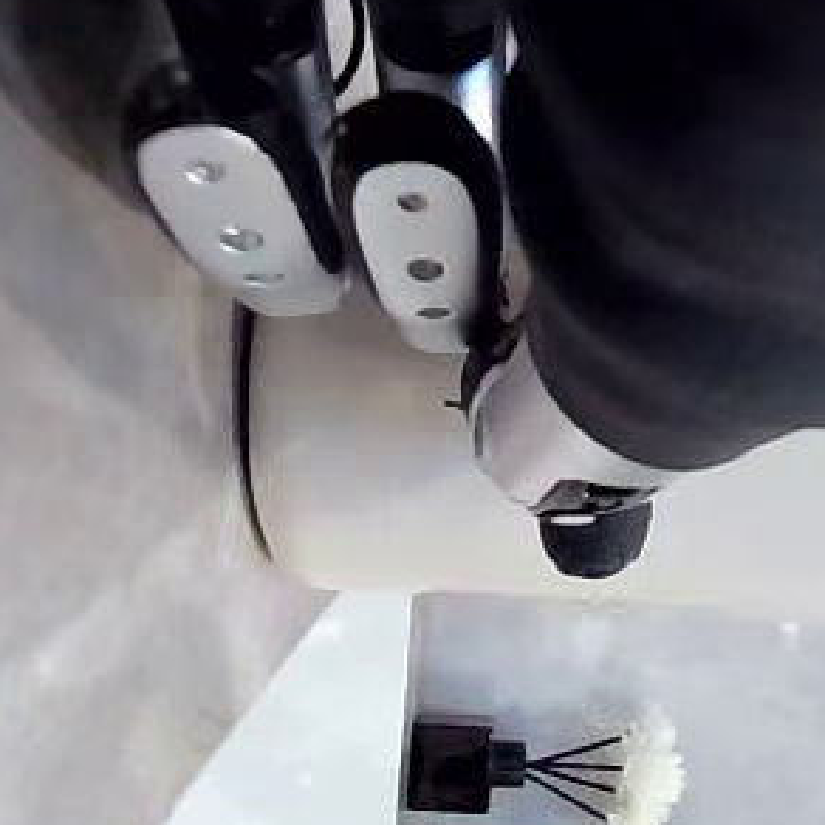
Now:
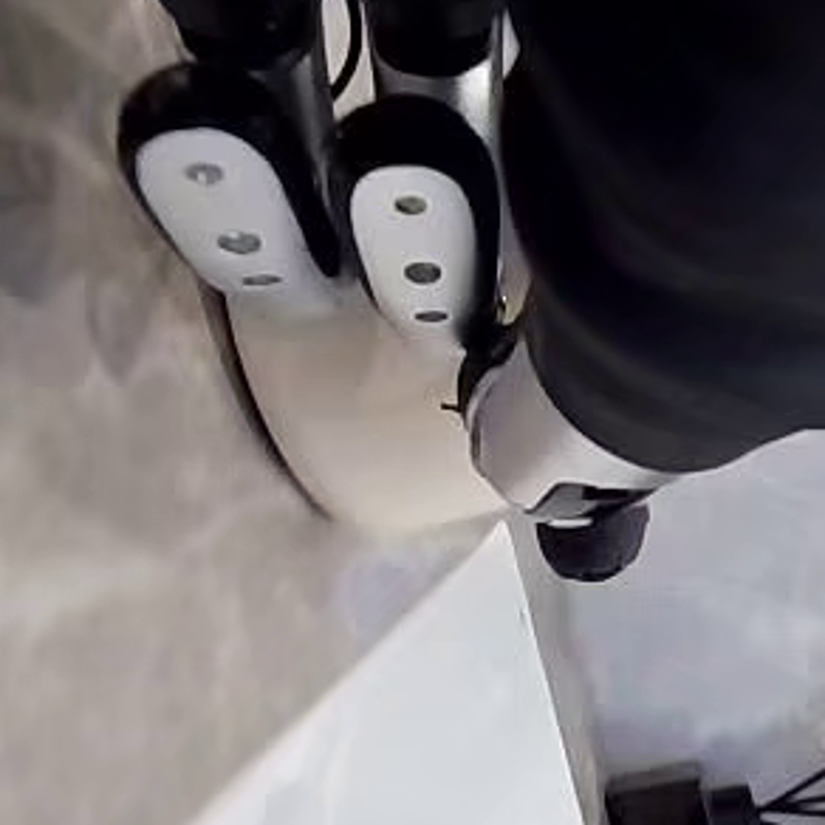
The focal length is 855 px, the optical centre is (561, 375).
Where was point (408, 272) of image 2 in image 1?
on the gripper
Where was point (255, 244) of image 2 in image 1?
on the gripper
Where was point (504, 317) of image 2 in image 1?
on the gripper
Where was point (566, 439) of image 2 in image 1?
on the gripper
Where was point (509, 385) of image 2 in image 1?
on the gripper
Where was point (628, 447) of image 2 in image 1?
on the gripper
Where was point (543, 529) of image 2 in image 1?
on the gripper
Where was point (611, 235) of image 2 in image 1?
on the gripper
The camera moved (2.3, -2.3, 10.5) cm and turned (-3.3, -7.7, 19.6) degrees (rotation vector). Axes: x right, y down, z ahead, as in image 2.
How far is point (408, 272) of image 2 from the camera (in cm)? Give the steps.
Match in image 1: it moves with the camera, so can't triangulate
Estimated depth: about 10.6 cm
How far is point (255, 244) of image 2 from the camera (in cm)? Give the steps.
Match in image 1: it moves with the camera, so can't triangulate
Estimated depth: about 10.7 cm
